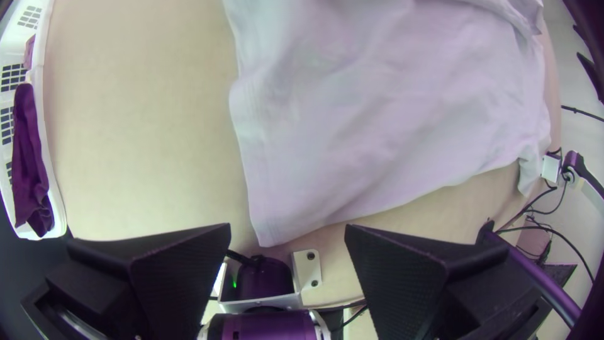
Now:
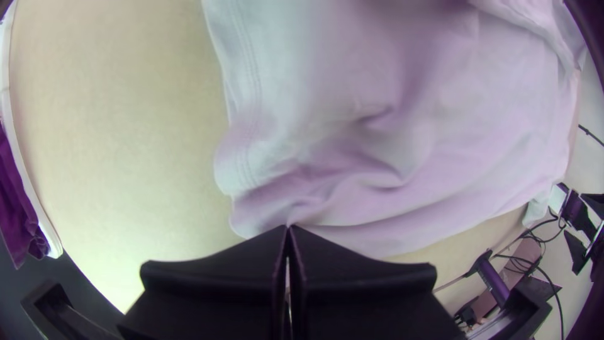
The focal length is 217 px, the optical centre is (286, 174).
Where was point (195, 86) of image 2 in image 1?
[217, 52]
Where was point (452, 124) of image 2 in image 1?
[407, 75]
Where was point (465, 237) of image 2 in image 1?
[458, 195]
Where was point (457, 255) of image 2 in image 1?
[456, 220]
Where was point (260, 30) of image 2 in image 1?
[260, 17]
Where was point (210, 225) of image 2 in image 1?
[218, 166]
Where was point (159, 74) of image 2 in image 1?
[192, 45]
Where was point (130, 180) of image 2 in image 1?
[154, 127]
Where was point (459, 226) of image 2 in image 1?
[447, 179]
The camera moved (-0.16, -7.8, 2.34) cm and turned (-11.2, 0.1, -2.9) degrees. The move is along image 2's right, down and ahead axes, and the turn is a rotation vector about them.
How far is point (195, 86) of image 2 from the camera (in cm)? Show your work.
In image 1: (217, 52)
Lens distortion: too large to triangulate
Depth by eye ≈ 9.9 cm
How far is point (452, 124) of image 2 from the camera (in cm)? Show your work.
In image 1: (407, 75)
Lens distortion: too large to triangulate
Depth by eye ≈ 11.5 cm
